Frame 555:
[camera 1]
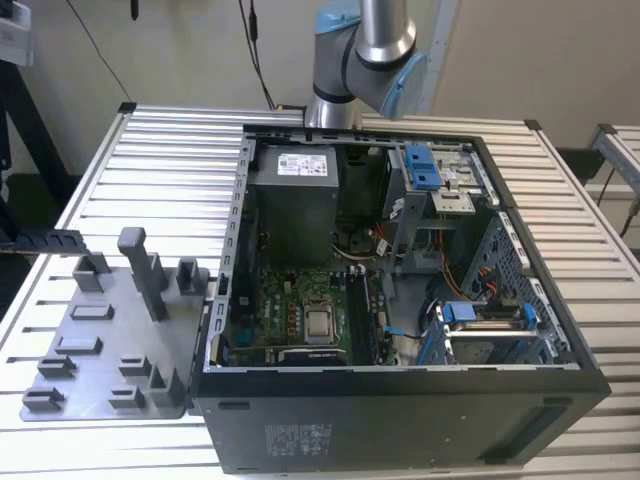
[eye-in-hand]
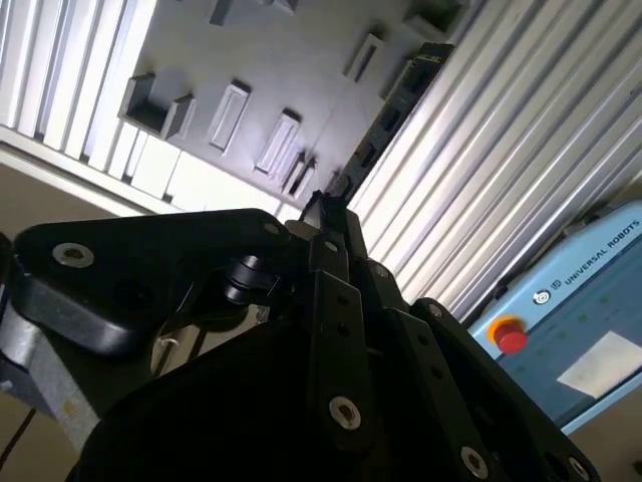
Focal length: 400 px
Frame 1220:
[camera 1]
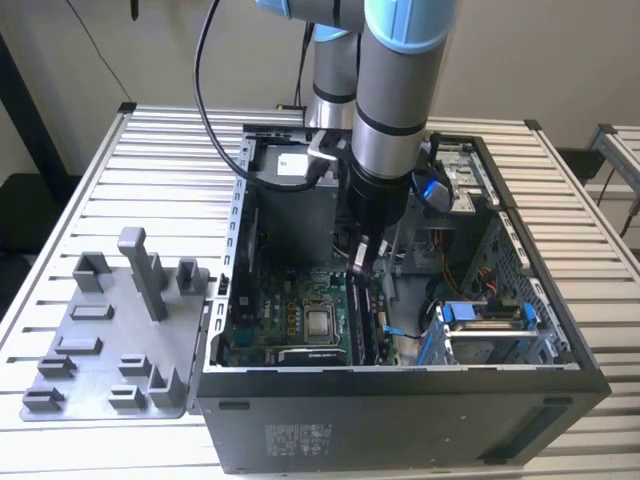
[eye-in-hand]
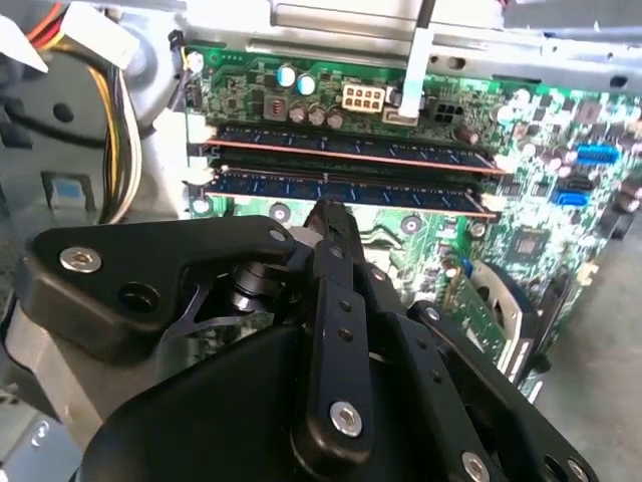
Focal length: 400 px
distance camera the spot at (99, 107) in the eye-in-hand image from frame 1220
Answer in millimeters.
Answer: Roughly 200 millimetres
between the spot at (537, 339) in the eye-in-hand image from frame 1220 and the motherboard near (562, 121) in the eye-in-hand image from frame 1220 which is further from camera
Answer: The spot at (537, 339) in the eye-in-hand image from frame 1220
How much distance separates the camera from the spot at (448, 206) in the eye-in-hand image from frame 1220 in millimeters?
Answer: Roughly 190 millimetres
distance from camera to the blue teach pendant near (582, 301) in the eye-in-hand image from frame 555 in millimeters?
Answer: Roughly 390 millimetres
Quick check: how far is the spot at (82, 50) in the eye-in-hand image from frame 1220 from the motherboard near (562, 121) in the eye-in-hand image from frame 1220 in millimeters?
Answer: Roughly 230 millimetres
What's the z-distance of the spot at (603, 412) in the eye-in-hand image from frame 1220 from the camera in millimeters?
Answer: Roughly 232 millimetres
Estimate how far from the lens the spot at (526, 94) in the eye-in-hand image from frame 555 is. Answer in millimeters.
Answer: Roughly 335 millimetres
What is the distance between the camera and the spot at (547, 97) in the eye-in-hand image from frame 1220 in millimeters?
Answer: Roughly 194 millimetres
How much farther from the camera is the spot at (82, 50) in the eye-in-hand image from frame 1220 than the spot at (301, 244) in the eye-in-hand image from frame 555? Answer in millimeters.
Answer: 57 millimetres
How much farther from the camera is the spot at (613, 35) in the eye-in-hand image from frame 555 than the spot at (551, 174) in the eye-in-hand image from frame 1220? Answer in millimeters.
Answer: 102 millimetres
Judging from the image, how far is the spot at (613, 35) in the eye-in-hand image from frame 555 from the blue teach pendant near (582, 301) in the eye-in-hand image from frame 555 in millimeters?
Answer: Roughly 238 millimetres
